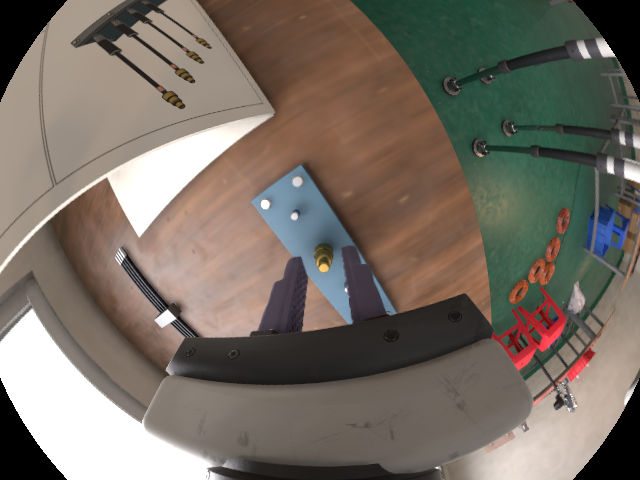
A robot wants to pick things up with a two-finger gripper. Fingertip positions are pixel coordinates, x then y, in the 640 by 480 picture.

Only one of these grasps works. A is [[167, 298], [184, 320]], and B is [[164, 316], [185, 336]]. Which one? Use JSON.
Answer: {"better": "A", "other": "finger_hits_object"}

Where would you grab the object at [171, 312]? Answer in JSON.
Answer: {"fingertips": [[158, 303], [179, 324]]}

